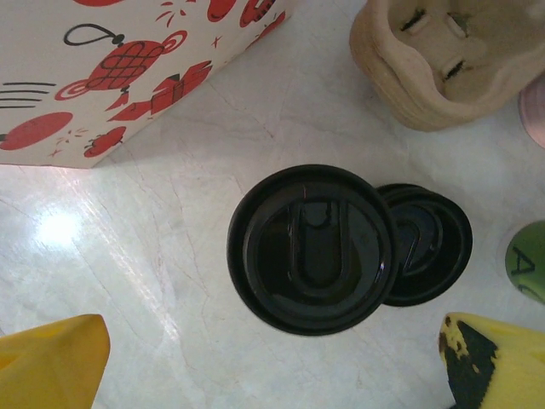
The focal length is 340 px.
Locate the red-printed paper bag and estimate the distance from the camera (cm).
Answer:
(128, 59), 14.8 cm

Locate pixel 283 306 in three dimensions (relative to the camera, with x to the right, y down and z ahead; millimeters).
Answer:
(7, 49, 162)

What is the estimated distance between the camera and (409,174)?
28.1 cm

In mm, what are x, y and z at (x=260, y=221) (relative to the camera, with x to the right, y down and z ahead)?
(-4, 7, 157)

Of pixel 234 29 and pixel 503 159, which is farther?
pixel 503 159

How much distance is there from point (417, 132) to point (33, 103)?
264mm

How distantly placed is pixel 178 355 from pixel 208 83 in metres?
0.229

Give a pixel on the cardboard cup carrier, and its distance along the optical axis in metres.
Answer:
(443,59), 0.236 metres

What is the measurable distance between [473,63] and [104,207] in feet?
0.977

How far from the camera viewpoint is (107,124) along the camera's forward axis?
0.713 ft

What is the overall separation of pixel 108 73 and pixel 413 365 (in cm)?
31.5

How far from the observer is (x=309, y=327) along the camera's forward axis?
163mm

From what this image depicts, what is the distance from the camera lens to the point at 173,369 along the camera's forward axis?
0.284 metres

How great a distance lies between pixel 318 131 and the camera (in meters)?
0.277

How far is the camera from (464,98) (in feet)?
0.676

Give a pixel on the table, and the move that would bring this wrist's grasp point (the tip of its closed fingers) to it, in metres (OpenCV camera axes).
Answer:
[128,256], offset (-0.118, 0.007, 0.185)

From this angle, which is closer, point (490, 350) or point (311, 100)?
point (490, 350)

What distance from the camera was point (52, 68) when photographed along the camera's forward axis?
122 millimetres

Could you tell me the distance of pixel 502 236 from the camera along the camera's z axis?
0.286m

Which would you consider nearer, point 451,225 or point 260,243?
point 260,243
